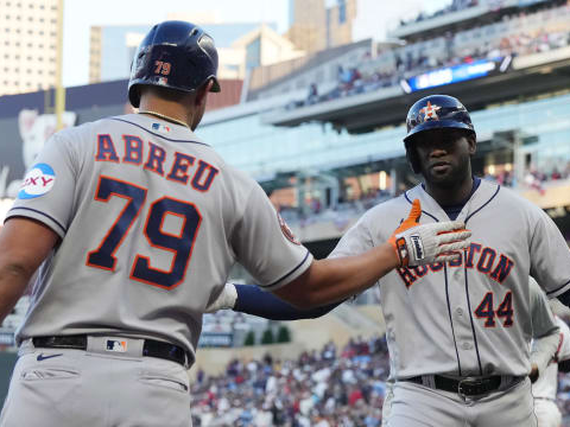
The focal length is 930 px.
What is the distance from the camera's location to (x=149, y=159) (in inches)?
115

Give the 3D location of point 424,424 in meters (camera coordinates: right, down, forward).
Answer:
(0.65, 0.98, 4.27)

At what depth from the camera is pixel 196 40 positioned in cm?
313

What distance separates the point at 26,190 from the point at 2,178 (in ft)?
194

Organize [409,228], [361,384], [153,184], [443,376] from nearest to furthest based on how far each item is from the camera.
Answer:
[153,184] < [409,228] < [443,376] < [361,384]

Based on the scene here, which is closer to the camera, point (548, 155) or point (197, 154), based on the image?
point (197, 154)

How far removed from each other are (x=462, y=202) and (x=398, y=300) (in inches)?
24.7

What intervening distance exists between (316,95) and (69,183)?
148 ft

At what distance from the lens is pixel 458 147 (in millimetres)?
4677

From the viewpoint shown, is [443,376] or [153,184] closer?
[153,184]

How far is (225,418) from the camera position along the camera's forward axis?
26.8 meters

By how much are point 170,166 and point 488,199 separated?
2203 mm

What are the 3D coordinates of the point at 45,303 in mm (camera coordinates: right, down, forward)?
(-724, 271, 2813)

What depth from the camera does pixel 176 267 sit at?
289cm

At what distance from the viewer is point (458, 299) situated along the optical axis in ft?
14.4

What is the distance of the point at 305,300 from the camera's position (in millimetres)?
3212

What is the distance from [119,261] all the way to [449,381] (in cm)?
208

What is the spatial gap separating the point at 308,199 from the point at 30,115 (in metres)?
21.9

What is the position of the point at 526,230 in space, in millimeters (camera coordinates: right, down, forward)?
(1187, 85, 4528)

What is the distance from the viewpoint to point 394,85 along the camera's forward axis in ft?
142

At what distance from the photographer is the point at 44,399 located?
2.69 m

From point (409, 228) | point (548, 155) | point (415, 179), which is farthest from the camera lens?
point (415, 179)

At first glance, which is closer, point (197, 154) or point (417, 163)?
point (197, 154)
